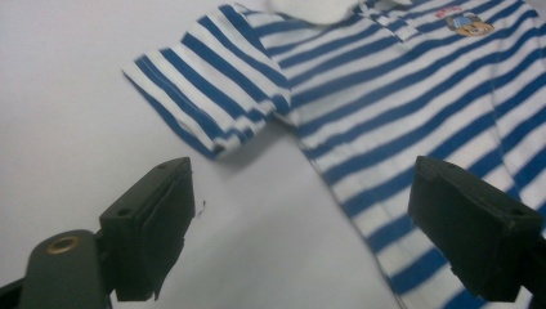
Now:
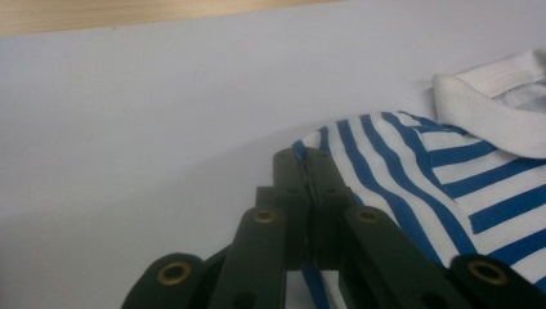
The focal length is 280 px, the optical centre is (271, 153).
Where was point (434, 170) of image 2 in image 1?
[261, 39]
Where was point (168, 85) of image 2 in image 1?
[54, 26]
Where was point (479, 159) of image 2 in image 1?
[302, 31]
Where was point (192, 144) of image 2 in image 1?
[73, 55]
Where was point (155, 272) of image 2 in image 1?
on the gripper
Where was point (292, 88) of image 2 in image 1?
[158, 14]
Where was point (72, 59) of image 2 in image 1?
out of view
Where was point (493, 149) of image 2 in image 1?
[314, 24]
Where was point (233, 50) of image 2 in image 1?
out of view
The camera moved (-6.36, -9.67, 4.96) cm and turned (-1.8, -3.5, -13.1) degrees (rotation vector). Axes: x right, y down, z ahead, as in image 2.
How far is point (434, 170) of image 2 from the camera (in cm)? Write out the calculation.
Same point in image 1: (261, 39)
Lens distortion: small
Without the rotation = (261, 39) rotated by (1.8, 3.5, 13.1) degrees = (305, 31)
Shift in y = 31 - 170 = -139 px
Pixels from centre = 31 - 153 = -122 px
Depth = (focal length * move down - pixels from centre * move ahead) / shift = (280 * (-9.67) - (-122) * 4.96) / (-139) = (-2707.6 - (-605.12)) / (-139) = -2102.48 / (-139) = 15.1 cm
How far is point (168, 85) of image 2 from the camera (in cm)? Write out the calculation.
Same point in image 1: (54, 26)
Lens distortion: small
Without the rotation = (54, 26) rotated by (1.8, 3.5, 13.1) degrees = (111, -22)
Shift in y = -22 - 85 = -107 px
Pixels from centre = -22 - 153 = -175 px
Depth = (focal length * move down - pixels from centre * move ahead) / shift = (280 * (-9.67) - (-175) * 4.96) / (-107) = (-2707.6 - (-868)) / (-107) = -1839.6 / (-107) = 17.2 cm
